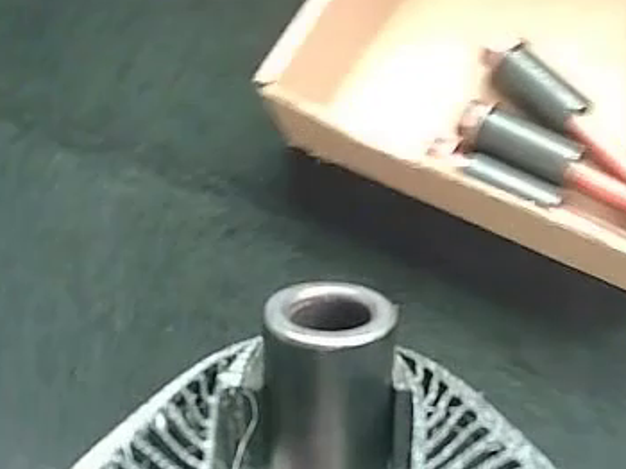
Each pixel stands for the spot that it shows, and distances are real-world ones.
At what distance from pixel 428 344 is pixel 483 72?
10.9cm

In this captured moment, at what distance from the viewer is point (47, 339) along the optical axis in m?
0.316

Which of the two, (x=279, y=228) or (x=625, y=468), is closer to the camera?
(x=625, y=468)

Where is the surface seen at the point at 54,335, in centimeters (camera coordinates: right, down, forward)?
(-9.9, 3.9, 31.6)

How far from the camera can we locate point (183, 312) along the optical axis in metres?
0.307

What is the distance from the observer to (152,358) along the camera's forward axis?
0.990 feet

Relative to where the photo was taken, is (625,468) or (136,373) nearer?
(625,468)

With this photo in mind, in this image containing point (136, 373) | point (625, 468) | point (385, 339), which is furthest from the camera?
point (136, 373)

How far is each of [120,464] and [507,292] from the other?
0.204 metres

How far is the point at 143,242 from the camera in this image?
323 mm

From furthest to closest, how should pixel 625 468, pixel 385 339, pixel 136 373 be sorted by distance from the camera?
1. pixel 136 373
2. pixel 625 468
3. pixel 385 339

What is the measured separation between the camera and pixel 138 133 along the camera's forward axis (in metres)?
0.347

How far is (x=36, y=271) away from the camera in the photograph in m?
0.331

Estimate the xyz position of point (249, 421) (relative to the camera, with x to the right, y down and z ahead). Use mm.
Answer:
(-9, 28, 121)

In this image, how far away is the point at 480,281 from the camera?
0.287 metres

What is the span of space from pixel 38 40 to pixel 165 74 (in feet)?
0.241

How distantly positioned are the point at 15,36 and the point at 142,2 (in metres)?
0.065

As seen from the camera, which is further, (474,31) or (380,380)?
(474,31)

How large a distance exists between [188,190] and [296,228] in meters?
0.048

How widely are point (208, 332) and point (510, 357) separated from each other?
0.110 meters

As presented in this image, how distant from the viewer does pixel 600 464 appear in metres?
0.250

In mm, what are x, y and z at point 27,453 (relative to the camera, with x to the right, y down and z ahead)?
(-103, 79, 298)

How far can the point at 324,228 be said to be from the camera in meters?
0.311
